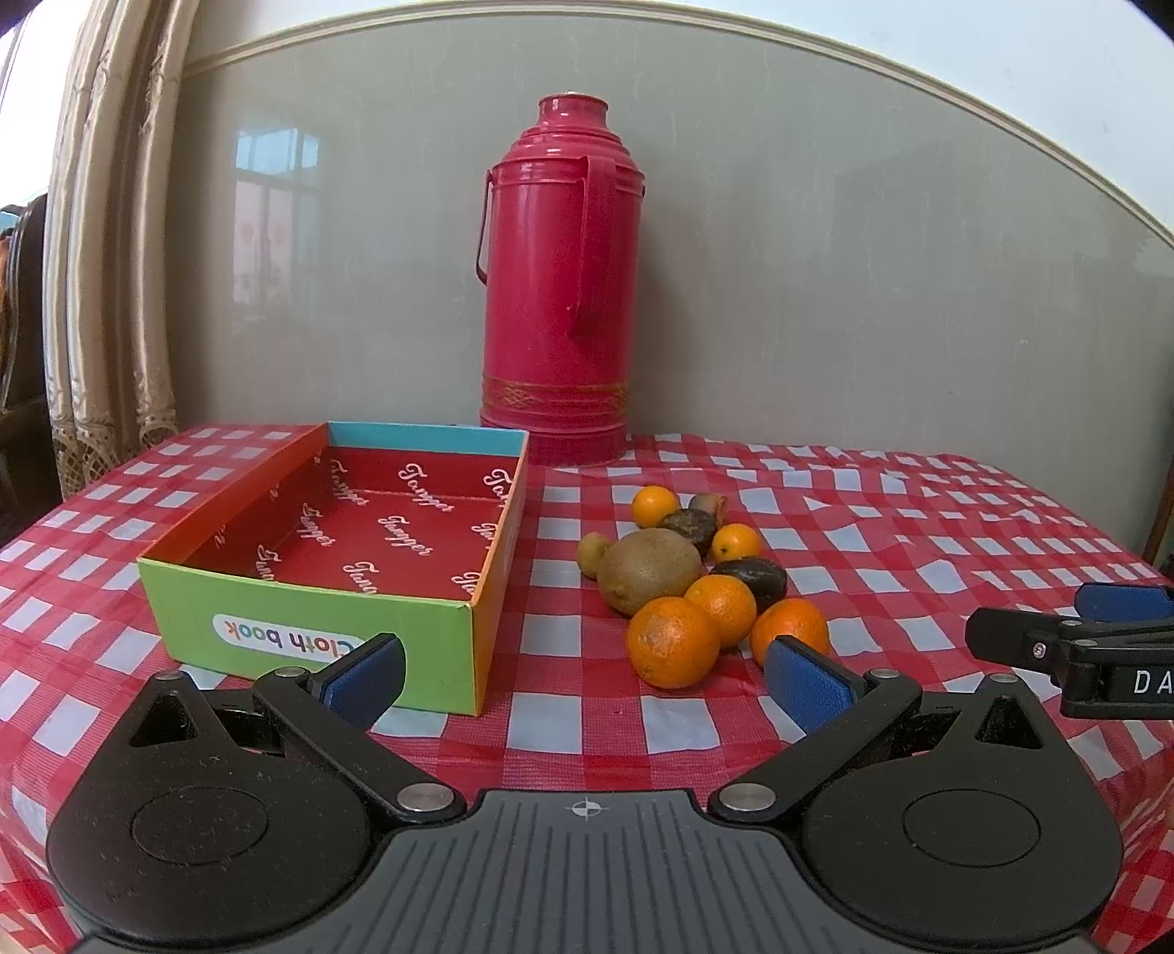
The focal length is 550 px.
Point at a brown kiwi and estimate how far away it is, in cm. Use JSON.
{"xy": [650, 571], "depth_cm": 27.7}
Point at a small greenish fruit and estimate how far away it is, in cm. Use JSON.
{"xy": [593, 555], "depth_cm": 32.2}
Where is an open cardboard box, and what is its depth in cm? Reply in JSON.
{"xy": [323, 632], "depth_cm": 19.6}
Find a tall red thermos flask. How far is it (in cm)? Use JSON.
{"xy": [562, 279], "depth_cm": 44.4}
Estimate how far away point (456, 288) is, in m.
0.594
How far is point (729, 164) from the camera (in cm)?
54.3
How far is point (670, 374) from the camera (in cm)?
63.7
